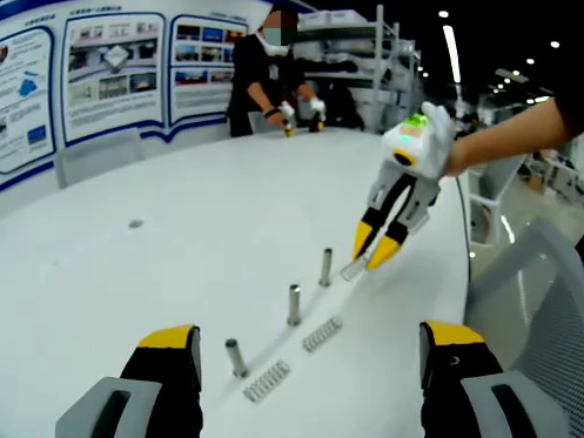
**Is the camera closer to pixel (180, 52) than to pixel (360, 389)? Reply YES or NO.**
NO

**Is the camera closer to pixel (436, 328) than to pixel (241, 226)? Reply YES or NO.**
YES

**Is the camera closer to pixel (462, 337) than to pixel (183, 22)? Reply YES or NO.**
YES

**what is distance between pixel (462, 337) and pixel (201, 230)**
about 45 cm

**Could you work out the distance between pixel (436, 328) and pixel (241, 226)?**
about 42 cm

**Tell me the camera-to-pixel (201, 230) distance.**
about 46 cm

